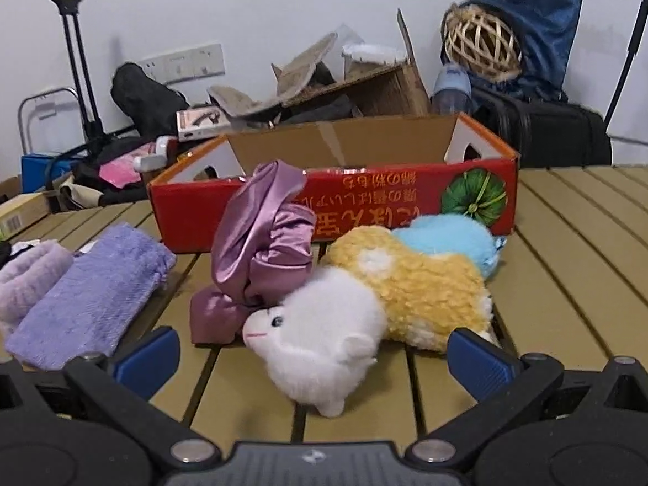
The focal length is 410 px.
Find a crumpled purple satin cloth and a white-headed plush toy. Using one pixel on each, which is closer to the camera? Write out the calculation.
Crumpled purple satin cloth: pixel (258, 254), depth ≈ 20.3 cm
White-headed plush toy: pixel (330, 342), depth ≈ 17.9 cm
Comparison: 17.9 < 20.3
Answer: white-headed plush toy
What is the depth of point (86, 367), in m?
0.079
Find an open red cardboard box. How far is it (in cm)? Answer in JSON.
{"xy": [369, 195], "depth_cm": 33.2}
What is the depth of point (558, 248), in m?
0.303
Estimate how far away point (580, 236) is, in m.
0.318
